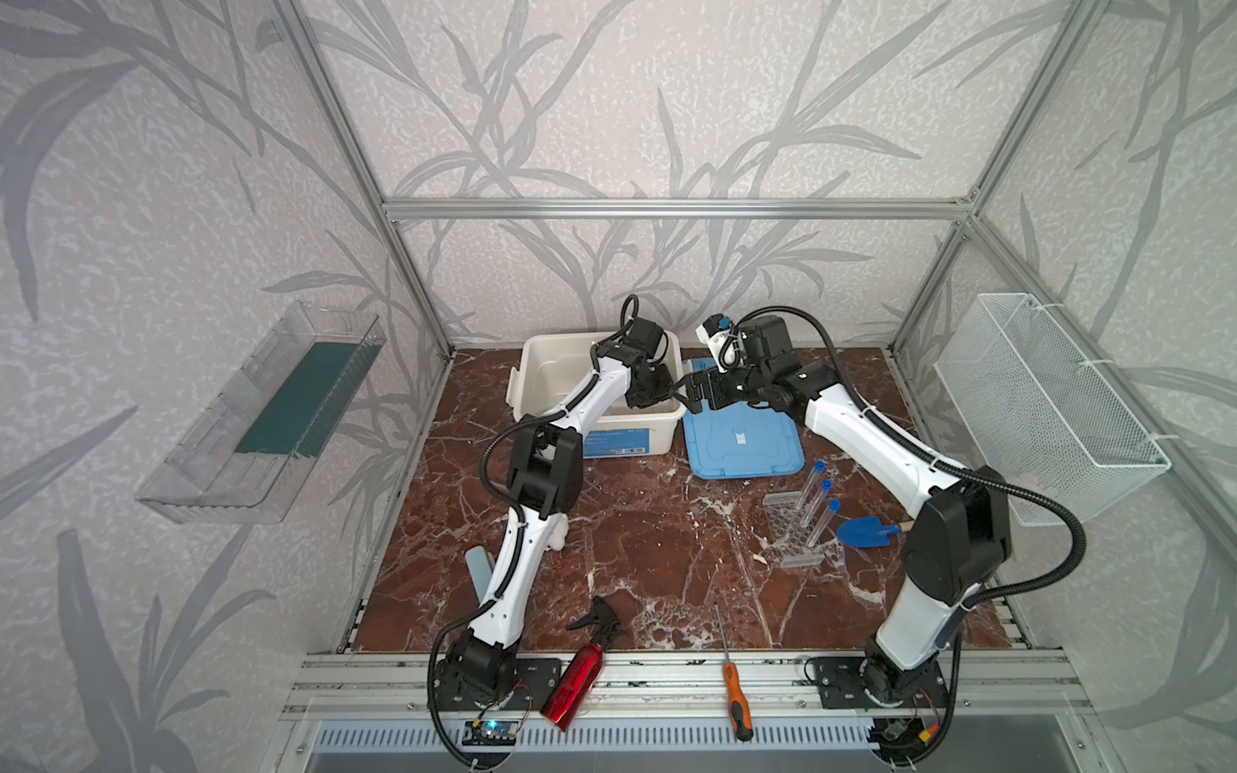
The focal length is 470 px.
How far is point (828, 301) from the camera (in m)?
1.191
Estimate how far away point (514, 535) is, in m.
0.657
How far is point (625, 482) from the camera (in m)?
0.987
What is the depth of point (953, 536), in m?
0.461
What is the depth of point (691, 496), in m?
0.971
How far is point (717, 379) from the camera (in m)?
0.760
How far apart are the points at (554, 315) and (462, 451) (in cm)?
40.2
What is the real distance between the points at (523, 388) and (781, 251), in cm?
64.6
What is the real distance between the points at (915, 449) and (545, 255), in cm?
85.1
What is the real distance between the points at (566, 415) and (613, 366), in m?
0.143
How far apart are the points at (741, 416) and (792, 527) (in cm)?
27.6
